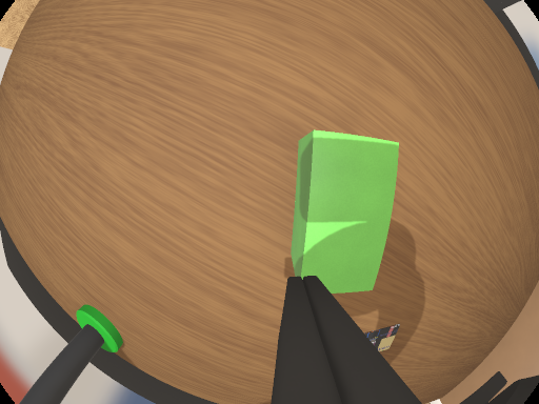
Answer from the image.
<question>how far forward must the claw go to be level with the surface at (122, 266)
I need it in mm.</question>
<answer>70 mm.</answer>
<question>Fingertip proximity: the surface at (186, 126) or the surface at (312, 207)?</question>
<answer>The surface at (312, 207).</answer>
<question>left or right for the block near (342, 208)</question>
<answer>Right.</answer>
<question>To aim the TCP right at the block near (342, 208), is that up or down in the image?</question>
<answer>Up.</answer>
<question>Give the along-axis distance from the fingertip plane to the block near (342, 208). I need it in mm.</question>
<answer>13 mm.</answer>
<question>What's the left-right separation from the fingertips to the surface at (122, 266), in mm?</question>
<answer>175 mm to the left.</answer>
